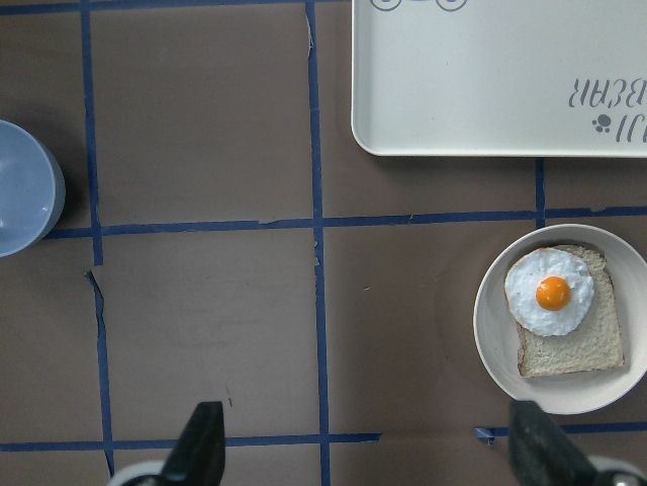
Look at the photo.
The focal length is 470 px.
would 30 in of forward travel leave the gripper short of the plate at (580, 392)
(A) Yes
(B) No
B

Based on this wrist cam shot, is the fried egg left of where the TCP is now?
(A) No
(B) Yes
A

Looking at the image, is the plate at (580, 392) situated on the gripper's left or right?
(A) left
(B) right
B

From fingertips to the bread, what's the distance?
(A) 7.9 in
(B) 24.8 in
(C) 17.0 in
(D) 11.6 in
C

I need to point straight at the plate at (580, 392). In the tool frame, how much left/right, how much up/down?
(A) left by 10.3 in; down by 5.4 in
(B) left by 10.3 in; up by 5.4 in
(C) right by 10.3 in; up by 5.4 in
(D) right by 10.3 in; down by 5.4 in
D

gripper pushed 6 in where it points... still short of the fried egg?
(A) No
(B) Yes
B

